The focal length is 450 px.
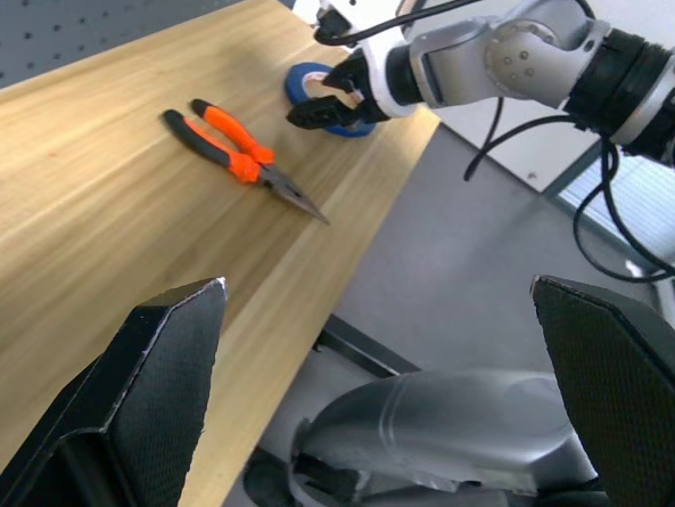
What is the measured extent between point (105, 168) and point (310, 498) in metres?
0.446

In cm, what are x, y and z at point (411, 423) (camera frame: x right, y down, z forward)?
(6.3, 14.4, 38.0)

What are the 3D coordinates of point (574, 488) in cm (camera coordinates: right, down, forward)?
(15.9, 15.8, 29.8)

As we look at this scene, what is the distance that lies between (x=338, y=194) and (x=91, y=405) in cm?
36.9

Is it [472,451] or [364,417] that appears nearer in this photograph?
[472,451]

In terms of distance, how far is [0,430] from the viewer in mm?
214

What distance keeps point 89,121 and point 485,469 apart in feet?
1.296

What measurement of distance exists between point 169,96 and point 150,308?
0.366m

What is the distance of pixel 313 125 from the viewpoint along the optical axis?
42.5 centimetres

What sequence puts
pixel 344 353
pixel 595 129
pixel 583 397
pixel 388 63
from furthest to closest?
pixel 344 353, pixel 388 63, pixel 595 129, pixel 583 397

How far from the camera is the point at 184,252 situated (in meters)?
0.312

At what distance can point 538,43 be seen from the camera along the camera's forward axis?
0.288m

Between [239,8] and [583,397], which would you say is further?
[239,8]

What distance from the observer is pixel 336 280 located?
1.175 ft

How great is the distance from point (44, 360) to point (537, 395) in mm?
329

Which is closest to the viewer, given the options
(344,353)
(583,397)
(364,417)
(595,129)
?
(583,397)

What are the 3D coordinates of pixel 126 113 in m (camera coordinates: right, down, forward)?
(-0.169, -0.113, 0.358)

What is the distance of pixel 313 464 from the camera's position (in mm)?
512

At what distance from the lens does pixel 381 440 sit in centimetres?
40.4

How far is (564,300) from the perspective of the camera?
0.090 metres

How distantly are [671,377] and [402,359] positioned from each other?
93.2 cm

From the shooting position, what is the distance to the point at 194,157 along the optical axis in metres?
0.364
